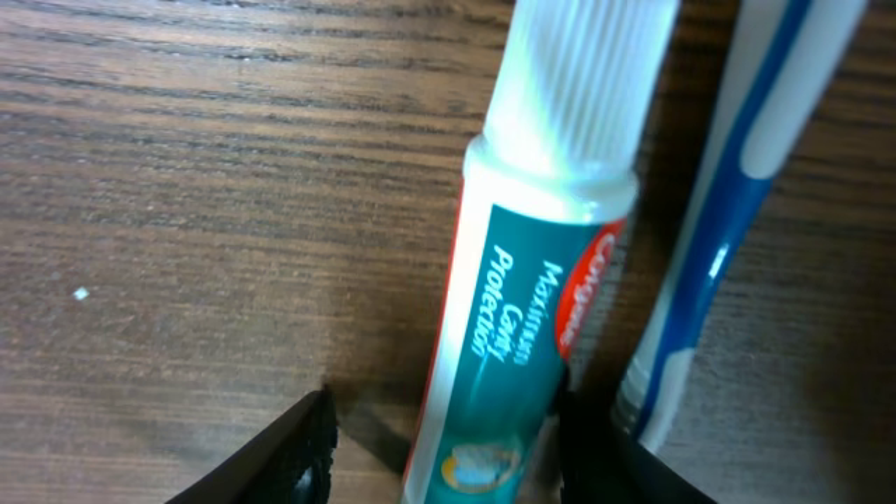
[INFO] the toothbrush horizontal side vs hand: Right.
